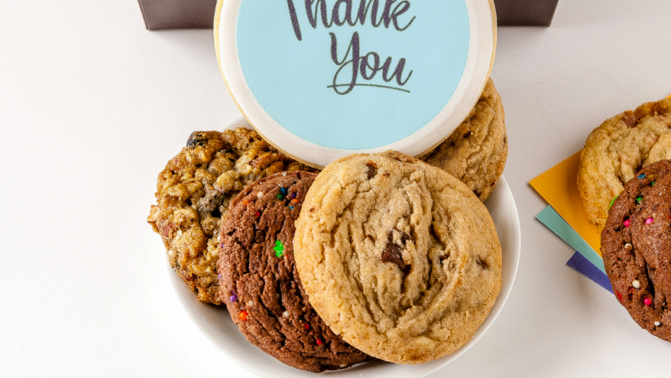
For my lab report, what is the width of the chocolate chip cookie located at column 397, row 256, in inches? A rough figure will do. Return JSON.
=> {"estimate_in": 2}
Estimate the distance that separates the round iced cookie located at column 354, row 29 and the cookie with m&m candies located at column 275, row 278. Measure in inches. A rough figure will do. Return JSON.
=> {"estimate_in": 3}
